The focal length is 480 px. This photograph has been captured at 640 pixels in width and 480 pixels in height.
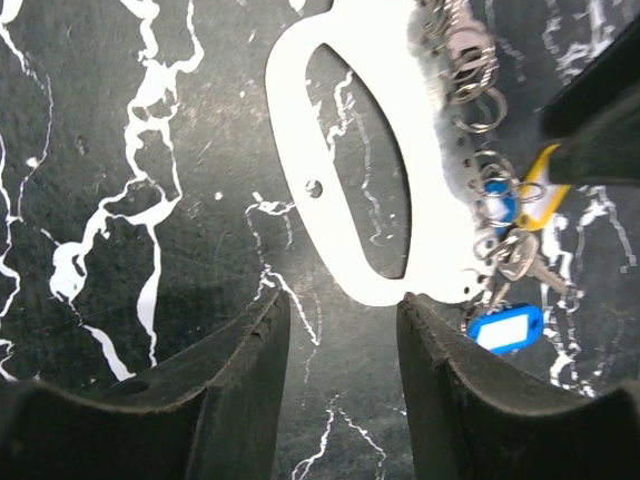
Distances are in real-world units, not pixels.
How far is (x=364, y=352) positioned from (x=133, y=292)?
0.100m

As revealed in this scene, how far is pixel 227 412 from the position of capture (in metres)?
0.075

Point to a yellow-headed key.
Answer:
[544,187]

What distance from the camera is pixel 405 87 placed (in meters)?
0.205

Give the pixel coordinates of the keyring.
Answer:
[518,255]

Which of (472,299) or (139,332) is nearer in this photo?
(139,332)

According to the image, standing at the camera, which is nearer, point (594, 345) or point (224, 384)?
point (224, 384)

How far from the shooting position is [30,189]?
0.165m

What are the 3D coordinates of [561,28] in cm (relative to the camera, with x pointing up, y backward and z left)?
(10.5, -23.0, -12.0)

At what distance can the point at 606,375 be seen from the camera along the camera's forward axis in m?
0.269

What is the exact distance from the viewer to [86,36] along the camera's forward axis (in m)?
0.165

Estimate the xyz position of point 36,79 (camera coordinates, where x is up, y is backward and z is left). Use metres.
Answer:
(0.052, -0.162, 0.093)

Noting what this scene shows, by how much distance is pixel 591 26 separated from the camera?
236 mm

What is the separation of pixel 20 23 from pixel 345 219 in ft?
0.429

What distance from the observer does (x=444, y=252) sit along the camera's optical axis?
0.220m

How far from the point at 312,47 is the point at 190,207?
7.9 cm

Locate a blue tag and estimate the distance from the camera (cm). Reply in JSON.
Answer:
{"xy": [504, 329], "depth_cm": 23.6}

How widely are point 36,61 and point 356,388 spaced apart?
6.84 inches

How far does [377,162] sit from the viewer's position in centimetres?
20.5

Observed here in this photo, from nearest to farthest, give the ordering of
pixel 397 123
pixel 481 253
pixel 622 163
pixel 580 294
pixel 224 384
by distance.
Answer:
pixel 224 384 → pixel 622 163 → pixel 397 123 → pixel 481 253 → pixel 580 294
